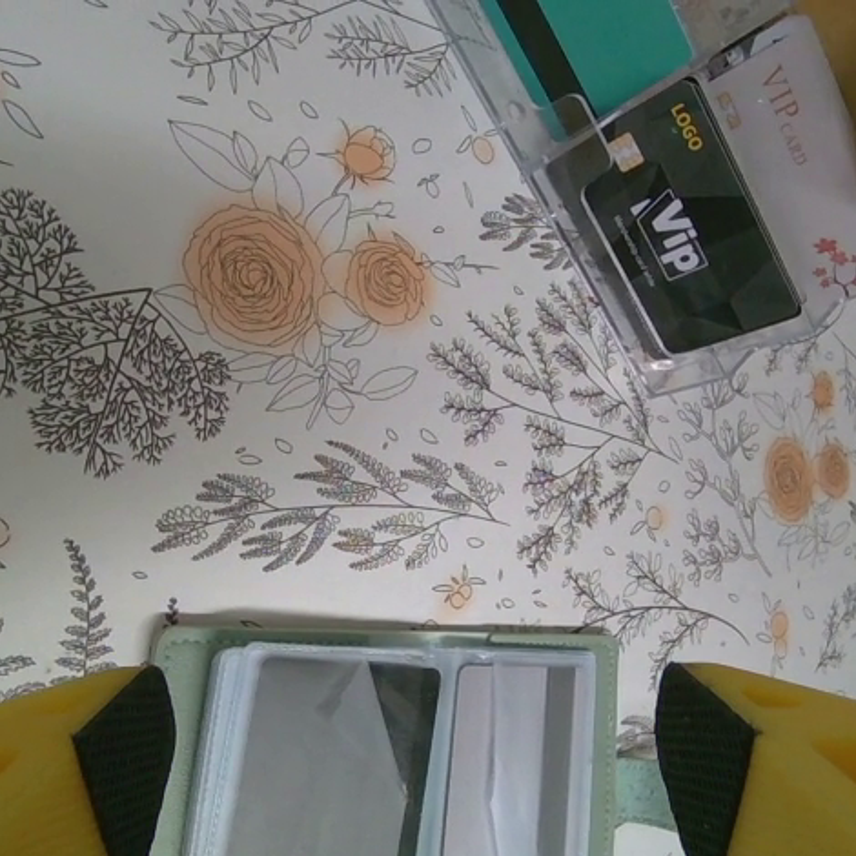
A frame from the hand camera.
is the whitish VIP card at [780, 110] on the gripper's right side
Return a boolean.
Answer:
True
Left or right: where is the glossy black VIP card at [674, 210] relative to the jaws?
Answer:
Right.
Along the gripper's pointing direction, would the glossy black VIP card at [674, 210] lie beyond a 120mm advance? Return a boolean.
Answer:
True
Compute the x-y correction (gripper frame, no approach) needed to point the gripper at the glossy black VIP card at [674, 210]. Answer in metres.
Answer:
Right 0.090m and up 0.037m.
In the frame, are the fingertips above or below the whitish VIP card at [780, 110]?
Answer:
Below.
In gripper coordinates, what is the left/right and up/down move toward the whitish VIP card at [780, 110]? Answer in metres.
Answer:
Right 0.116m and up 0.068m.
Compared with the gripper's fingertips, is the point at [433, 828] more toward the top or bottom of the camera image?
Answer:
Bottom.
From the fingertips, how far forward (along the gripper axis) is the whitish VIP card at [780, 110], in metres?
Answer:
About 0.172m.
